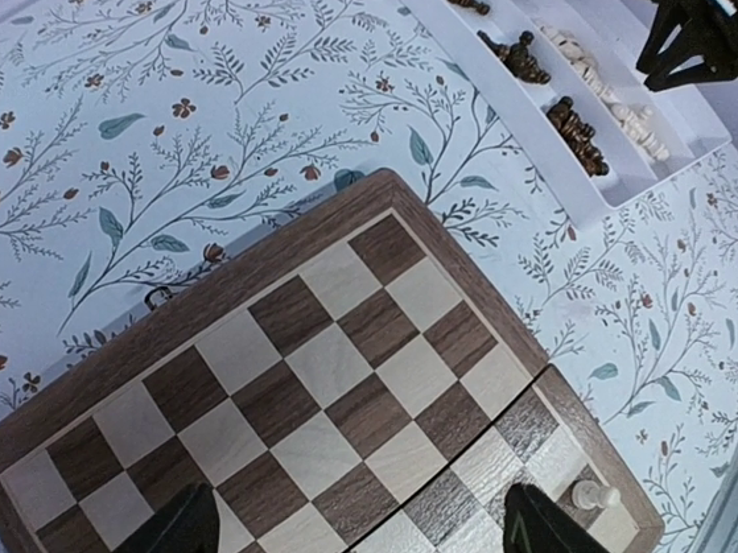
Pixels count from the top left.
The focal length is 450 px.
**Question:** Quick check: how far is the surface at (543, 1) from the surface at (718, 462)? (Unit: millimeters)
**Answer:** 459 millimetres.

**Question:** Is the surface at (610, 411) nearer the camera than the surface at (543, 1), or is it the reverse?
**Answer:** The surface at (610, 411).

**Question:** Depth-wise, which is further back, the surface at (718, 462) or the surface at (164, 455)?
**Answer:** The surface at (718, 462).

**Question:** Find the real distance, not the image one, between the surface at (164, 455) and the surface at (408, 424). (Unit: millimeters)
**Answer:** 113 millimetres.

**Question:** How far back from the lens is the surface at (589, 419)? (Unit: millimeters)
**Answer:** 222 millimetres.

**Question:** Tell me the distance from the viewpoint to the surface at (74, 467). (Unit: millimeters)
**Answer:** 163 millimetres.

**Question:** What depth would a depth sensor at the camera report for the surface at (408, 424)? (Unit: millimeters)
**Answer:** 203 millimetres.

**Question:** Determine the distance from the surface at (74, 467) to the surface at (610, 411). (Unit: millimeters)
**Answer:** 306 millimetres.

